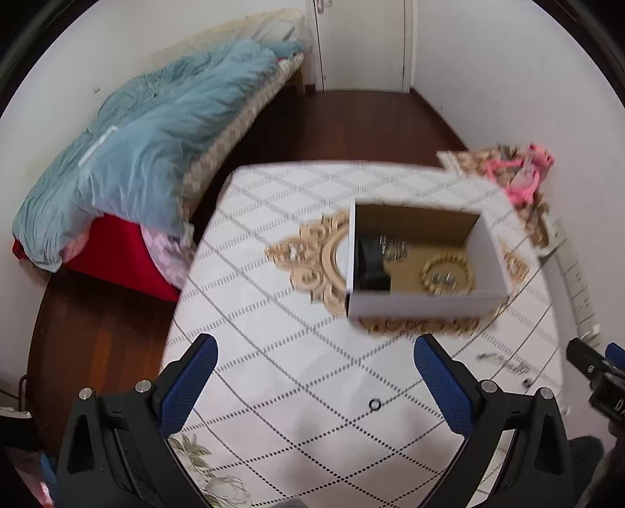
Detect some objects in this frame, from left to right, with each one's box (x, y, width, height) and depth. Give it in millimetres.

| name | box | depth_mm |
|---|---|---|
| white cardboard box | [346, 201, 166, 118] | 222 |
| small black ring | [368, 398, 14, 13] | 213 |
| beaded bracelet | [421, 253, 53, 42] | 270 |

